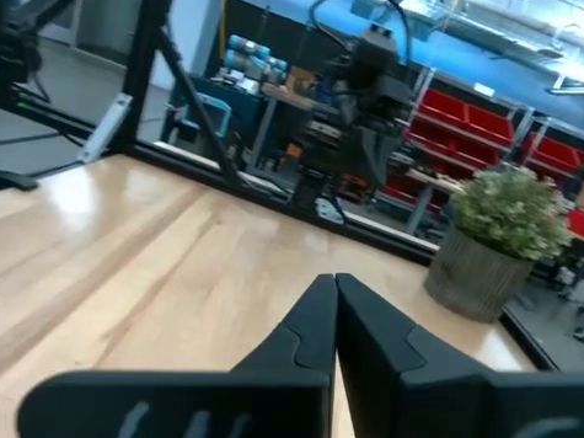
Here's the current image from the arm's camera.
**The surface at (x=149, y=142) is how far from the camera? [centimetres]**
Maybe 81.9 centimetres.

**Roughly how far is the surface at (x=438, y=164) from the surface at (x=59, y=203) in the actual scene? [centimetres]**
I get 449.6 centimetres.

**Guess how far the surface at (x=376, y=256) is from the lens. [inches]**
Close to 28.7 inches.

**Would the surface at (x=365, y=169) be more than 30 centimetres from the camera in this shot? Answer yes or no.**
yes

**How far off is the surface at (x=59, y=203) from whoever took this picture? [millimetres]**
Estimated at 496 millimetres.

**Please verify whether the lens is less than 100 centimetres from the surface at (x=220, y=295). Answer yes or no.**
yes

